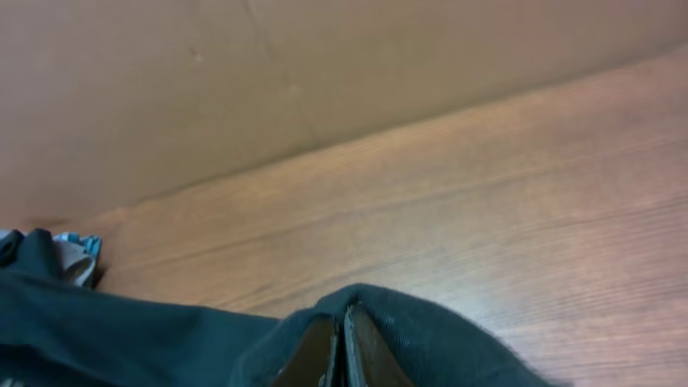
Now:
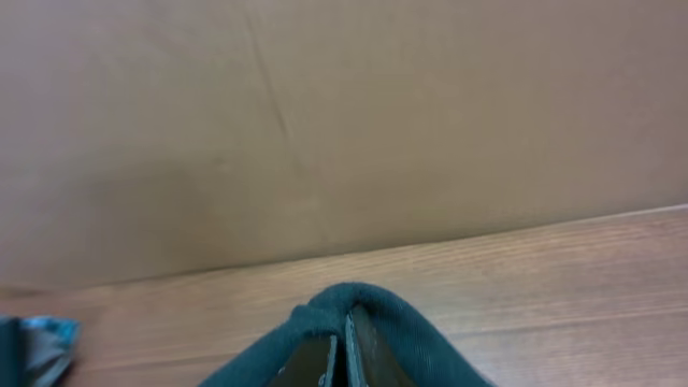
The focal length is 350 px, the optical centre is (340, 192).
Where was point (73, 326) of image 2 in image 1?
[94, 241]
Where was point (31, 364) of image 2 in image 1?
[67, 266]
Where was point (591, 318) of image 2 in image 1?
[572, 162]
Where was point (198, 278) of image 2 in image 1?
[202, 187]
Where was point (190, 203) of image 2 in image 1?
[177, 103]
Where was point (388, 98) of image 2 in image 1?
out of view
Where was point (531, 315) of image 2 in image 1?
[514, 168]
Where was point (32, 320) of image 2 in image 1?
[62, 235]
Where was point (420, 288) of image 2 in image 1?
[408, 162]
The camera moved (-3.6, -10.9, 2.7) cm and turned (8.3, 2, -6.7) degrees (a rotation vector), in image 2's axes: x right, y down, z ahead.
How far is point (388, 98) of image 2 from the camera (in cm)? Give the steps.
In image 1: out of view, so can't triangulate
Estimated depth ≈ 43.2 cm
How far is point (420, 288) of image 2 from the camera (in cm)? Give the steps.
In image 1: (408, 162)
Lens distortion: small
Corrected for the turn = (408, 162) rotated by (-8.3, -2, 6.7) degrees = (395, 220)
Parallax in y = 220 - 288 = -68 px
Pixels from centre = 220 - 192 = 28 px
Depth = (focal length * move down - pixels from centre * move ahead) / parallax = (350 * (-10.9) - 28 * 2.7) / (-68) = (-3815 - 75.6) / (-68) = -3890.6 / (-68) = 57.2 cm
